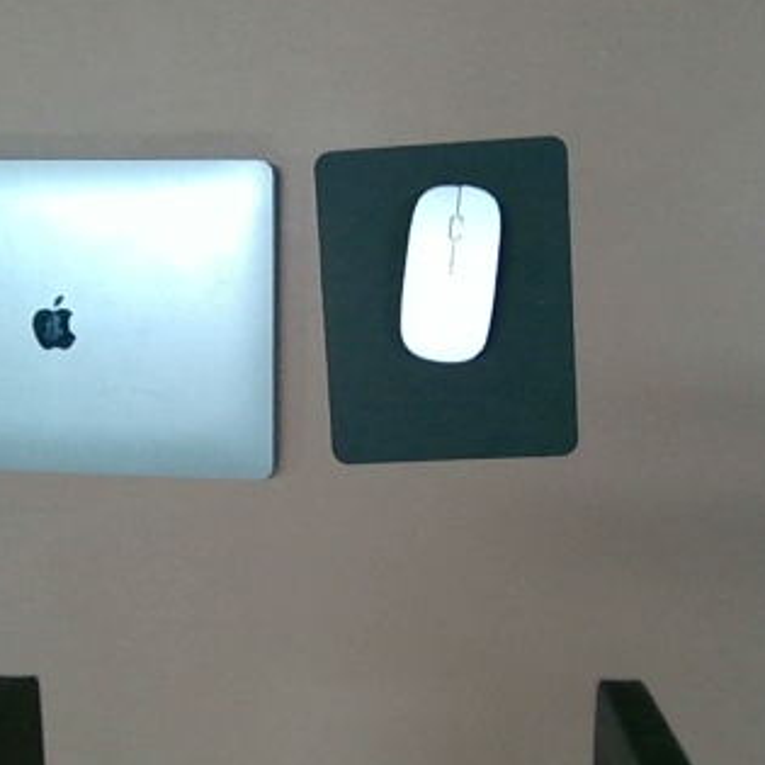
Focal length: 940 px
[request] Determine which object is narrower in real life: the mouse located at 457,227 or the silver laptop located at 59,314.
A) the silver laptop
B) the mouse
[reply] B)
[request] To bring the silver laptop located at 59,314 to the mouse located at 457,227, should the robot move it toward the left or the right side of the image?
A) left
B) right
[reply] B)
